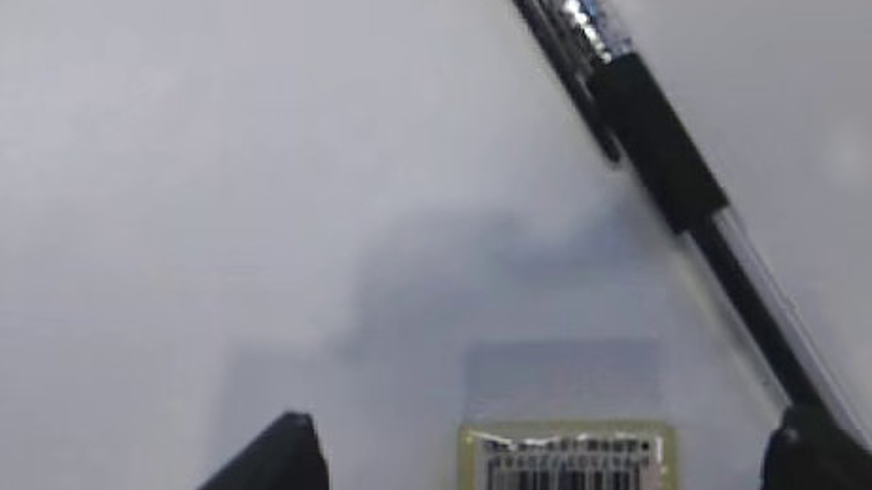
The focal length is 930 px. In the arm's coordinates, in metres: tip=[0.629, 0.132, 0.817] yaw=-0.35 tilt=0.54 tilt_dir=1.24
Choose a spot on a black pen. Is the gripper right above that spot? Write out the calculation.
Black pen: at (585, 40)
Where the gripper would land: (538, 428)
Error right in the image ≈ 0.008 m
Error up in the image ≈ 0.062 m
Image right, in the arm's axes = (cos(yaw), sin(yaw)) = (cos(-0.35), sin(-0.35)) = (0.939, -0.343)
Image up, in the arm's axes = (-sin(yaw), cos(yaw)) = (0.343, 0.939)
Move = error right × image right + error up × image up = 0.008 × (0.939, -0.343) + 0.062 × (0.343, 0.939) = (0.029, 0.055) m
Target = tip + move = (0.629, 0.132) + (0.029, 0.055) = (0.658, 0.187) m
Distance to move = √(0.029² + 0.055²) = 0.062 m
Lined up (within 0.02 m)? 0.062 ≥ 0.02, so no
